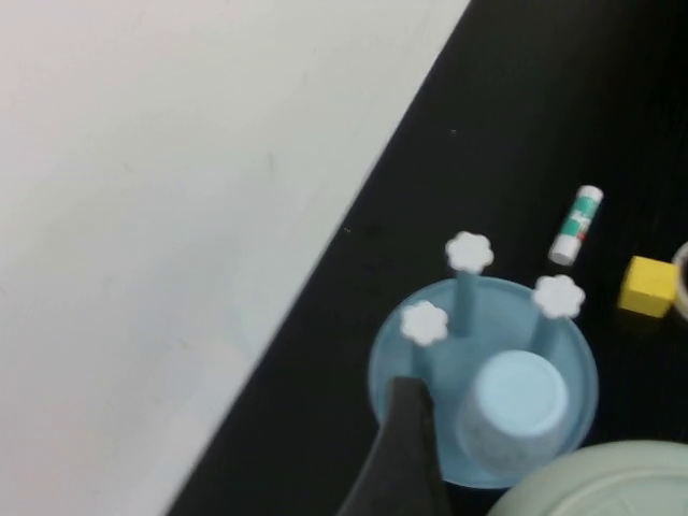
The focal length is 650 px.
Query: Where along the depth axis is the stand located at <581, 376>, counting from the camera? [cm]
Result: 54.9 cm
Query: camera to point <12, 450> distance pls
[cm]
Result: 36.3 cm
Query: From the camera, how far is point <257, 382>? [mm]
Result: 604 mm
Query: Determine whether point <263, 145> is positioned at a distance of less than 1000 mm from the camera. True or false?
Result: True
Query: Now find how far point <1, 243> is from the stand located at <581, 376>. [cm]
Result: 44.3 cm
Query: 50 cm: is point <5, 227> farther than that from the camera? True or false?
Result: False
